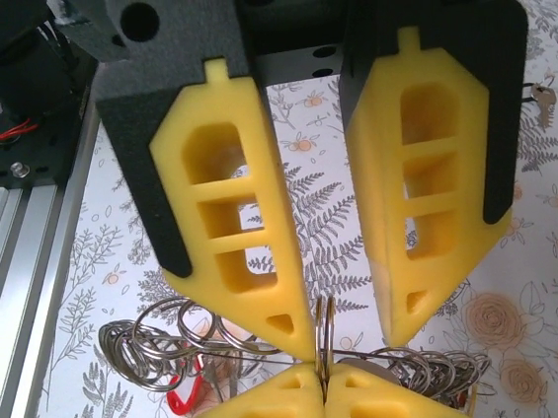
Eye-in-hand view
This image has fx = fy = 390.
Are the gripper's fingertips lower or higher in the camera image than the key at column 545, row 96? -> Lower.
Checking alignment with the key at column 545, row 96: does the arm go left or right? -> Right.
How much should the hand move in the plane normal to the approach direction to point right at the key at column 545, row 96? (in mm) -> Right: 223 mm / up: 38 mm.
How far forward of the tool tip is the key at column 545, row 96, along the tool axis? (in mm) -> 324 mm.
